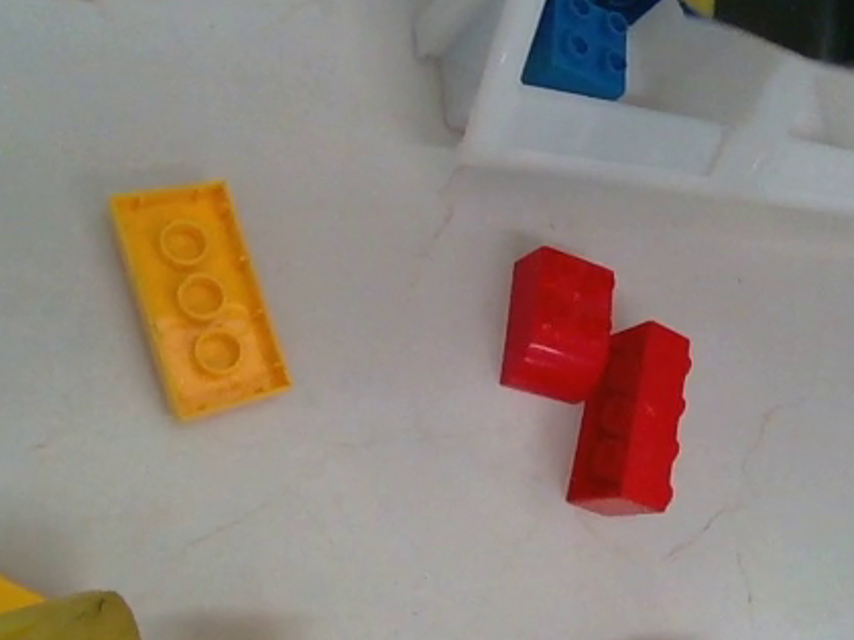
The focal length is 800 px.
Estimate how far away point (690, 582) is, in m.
0.301
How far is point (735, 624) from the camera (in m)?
0.307
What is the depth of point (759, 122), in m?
0.300
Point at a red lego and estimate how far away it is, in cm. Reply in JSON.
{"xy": [560, 303], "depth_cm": 27.3}
